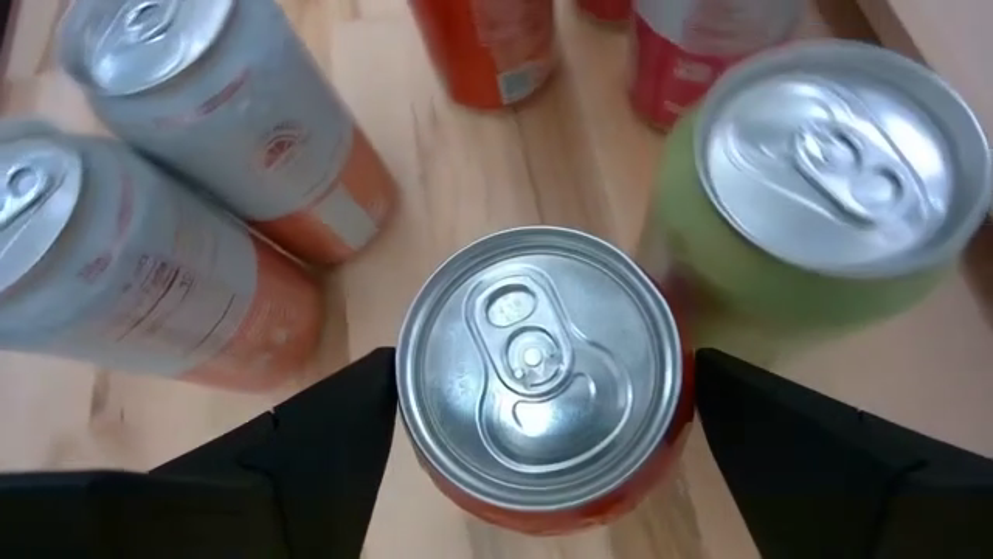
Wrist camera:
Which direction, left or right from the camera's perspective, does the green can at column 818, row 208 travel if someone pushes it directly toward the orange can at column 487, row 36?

left

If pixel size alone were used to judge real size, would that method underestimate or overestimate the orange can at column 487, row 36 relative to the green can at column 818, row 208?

underestimate

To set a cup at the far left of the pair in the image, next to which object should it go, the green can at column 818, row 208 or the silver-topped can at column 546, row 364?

the silver-topped can

